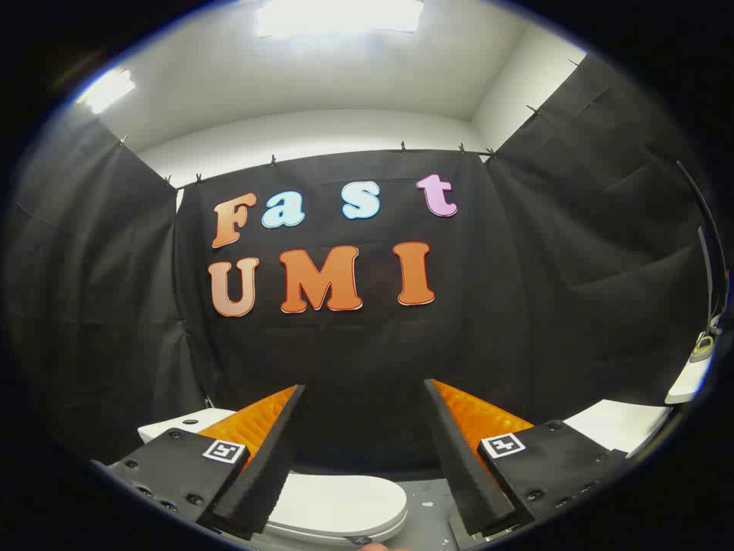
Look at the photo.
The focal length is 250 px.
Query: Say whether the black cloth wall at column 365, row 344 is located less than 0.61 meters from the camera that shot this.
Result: No
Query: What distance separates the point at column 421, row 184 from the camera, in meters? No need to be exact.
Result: Approximately 1.36 meters
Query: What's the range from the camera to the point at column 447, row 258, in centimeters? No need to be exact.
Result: Approximately 123 centimeters
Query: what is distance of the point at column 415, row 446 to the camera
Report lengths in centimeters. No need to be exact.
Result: Approximately 98 centimeters
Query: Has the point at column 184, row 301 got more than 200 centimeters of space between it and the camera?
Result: No
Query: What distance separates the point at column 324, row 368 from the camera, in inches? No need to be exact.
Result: Approximately 44 inches
